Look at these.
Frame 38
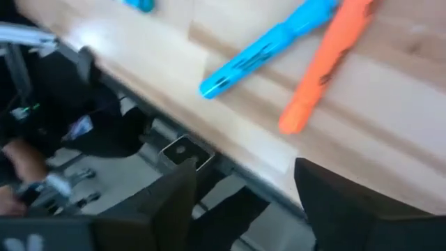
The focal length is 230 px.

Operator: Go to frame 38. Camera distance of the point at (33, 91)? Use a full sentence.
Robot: The distance between the lens and the point at (33, 91) is 484mm.
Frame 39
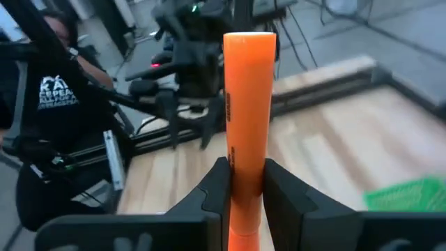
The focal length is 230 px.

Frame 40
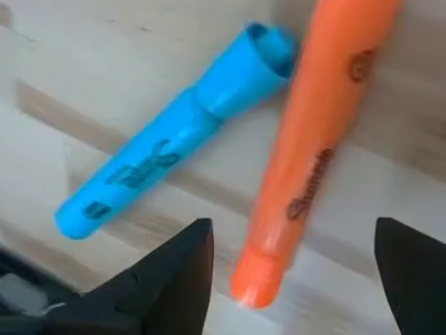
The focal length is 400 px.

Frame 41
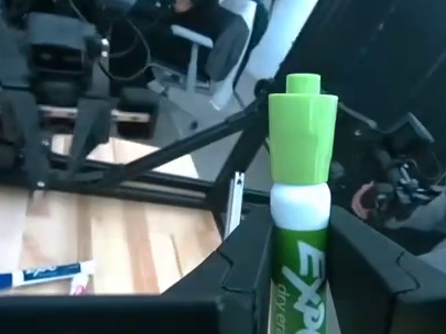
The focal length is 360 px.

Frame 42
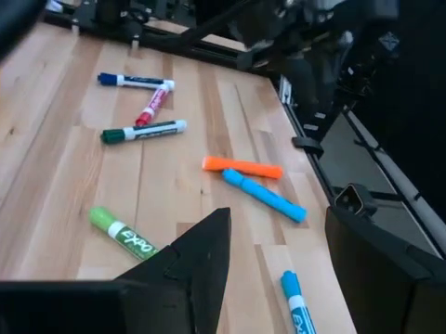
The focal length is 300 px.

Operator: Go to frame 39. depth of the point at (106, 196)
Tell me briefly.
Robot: The depth of the point at (106, 196) is 561mm.
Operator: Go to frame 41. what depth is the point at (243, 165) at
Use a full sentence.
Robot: From where the picture was taken, the point at (243, 165) is about 678mm away.
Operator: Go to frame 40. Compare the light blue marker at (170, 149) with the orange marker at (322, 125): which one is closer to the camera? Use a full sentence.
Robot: Comparing the light blue marker at (170, 149) and the orange marker at (322, 125), the smaller distance from the camera belongs to the orange marker.
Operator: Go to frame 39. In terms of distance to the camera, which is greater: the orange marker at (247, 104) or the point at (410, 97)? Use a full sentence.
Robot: Ranking the orange marker at (247, 104) and the point at (410, 97) by depth, the farther comes out as the point at (410, 97).
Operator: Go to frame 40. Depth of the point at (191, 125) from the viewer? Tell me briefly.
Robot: The point at (191, 125) is at a depth of 115mm.
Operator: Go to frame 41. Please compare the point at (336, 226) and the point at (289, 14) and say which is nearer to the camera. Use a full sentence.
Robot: Measured from the camera, the closer of the point at (336, 226) and the point at (289, 14) is the point at (336, 226).
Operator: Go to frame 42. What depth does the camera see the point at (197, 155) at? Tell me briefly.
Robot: Measured from the camera, the point at (197, 155) is 442mm away.
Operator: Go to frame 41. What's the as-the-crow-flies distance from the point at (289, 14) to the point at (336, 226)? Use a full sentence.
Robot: Measured in 3D, the distance from the point at (289, 14) to the point at (336, 226) is 4234mm.
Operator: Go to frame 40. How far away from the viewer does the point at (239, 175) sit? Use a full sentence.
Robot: The picture puts the point at (239, 175) at a depth of 137mm.
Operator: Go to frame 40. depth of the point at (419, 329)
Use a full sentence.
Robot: The point at (419, 329) has a depth from the camera of 80mm.
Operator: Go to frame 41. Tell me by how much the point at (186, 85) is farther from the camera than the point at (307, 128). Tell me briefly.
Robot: Depth-wise, the point at (186, 85) exceeds the point at (307, 128) by 2250mm.
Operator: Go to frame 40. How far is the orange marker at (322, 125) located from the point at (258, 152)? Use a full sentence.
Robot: The estimated distance from the point at (258, 152) to the orange marker at (322, 125) is 34mm.
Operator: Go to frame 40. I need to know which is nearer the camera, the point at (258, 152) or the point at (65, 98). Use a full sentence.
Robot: Checking the point at (258, 152) against the point at (65, 98), the one with less depth is the point at (258, 152).
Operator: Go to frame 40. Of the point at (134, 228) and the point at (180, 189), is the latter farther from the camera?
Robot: No
